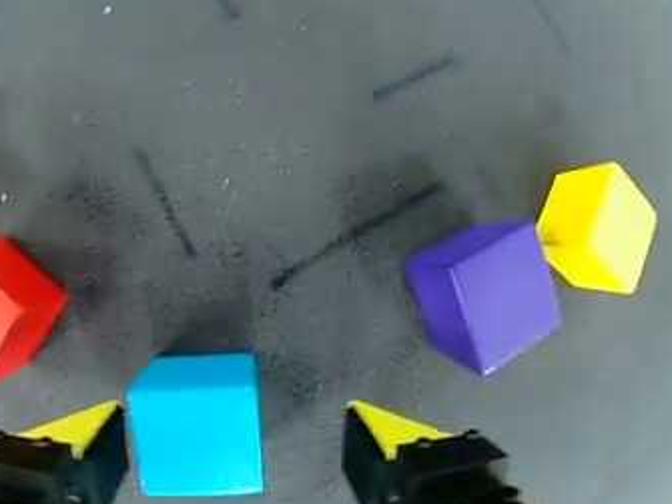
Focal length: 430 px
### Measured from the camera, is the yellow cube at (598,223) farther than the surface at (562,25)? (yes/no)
no

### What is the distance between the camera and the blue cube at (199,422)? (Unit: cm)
8.5cm

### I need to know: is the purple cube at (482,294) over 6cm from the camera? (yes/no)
yes

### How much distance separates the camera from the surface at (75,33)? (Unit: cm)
10.3cm

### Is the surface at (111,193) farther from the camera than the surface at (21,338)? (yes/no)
yes

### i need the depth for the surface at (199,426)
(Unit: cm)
8.5cm

